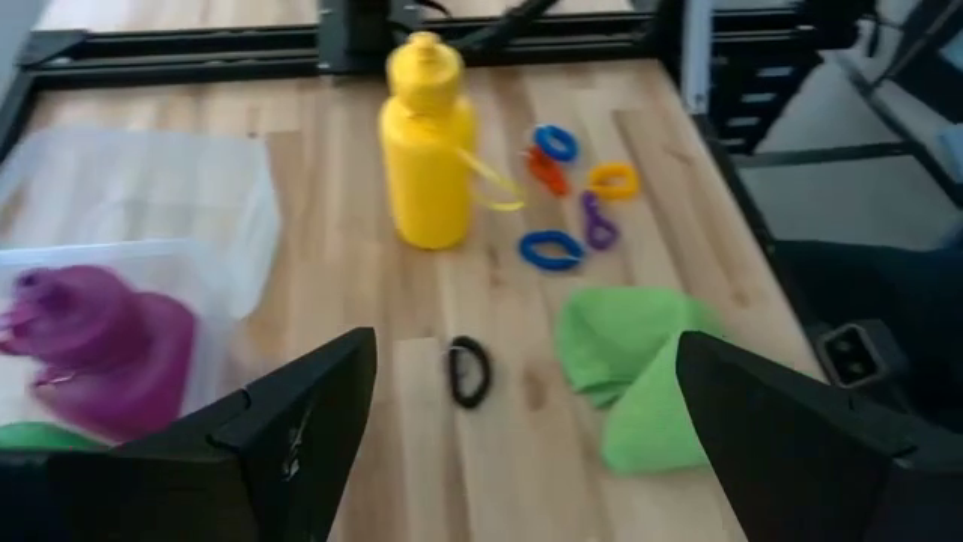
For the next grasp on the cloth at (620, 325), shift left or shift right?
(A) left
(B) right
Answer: (B) right
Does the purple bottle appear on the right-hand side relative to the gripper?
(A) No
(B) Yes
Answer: (A) No
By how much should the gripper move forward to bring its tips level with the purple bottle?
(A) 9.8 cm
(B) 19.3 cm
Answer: (A) 9.8 cm
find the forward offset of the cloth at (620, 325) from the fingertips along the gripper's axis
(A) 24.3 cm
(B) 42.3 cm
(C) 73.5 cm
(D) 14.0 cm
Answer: (A) 24.3 cm
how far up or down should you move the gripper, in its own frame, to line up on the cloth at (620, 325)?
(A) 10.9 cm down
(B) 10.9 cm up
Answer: (A) 10.9 cm down
